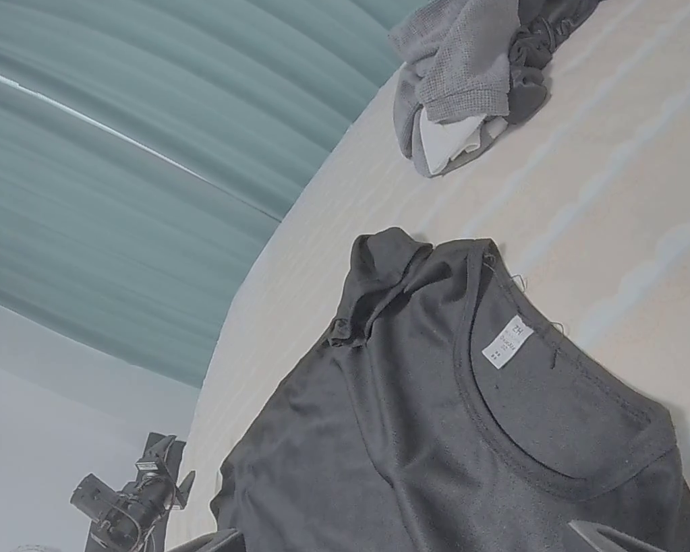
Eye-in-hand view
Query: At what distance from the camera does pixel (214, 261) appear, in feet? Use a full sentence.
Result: The z-distance from the camera to pixel (214, 261) is 6.5 feet.
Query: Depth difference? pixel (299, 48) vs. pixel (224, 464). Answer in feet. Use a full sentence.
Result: The additional distance from the camera to pixel (299, 48), beyond pixel (224, 464), is 2.7 feet.
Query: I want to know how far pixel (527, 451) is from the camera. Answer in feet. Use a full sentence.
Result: Measured from the camera, pixel (527, 451) is 0.5 feet away.
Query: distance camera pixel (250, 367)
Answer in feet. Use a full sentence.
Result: In camera coordinates, pixel (250, 367) has a depth of 2.4 feet.
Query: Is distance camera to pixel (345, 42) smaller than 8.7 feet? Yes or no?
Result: Yes
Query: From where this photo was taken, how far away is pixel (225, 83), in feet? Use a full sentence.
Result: Looking through the camera, pixel (225, 83) is about 4.7 feet away.
